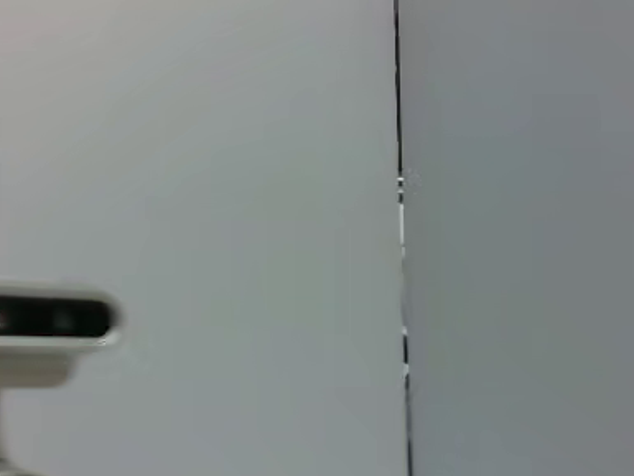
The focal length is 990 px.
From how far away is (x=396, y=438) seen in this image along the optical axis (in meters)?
0.943

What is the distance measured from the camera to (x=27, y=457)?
2.693 feet

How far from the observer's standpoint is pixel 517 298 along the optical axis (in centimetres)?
80.7

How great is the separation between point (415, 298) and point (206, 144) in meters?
0.243

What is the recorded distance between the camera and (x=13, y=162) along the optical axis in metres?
0.847

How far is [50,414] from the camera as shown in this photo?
83.1 centimetres

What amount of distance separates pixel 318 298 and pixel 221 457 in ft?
0.561

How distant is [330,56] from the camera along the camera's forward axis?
3.165ft

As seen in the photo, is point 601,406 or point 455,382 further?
point 455,382

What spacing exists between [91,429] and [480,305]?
0.348m

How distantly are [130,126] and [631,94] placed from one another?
0.423 metres

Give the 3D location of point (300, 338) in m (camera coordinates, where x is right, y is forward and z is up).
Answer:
(-0.015, 0.919, -0.093)

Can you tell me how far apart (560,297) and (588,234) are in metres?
0.056

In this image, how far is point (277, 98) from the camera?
940mm

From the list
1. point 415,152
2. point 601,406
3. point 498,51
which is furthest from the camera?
point 415,152

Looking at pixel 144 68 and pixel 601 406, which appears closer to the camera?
pixel 601 406

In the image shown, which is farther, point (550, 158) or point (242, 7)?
point (242, 7)

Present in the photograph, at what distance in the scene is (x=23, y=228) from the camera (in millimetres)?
842

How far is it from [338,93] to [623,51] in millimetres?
316

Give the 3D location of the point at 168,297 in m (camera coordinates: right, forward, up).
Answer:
(-0.131, 0.880, -0.052)

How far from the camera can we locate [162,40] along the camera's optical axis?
90.7cm

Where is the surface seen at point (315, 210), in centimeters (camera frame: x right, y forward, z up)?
(-0.2, 94.0, 2.6)

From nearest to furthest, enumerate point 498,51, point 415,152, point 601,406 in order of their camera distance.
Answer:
point 601,406
point 498,51
point 415,152
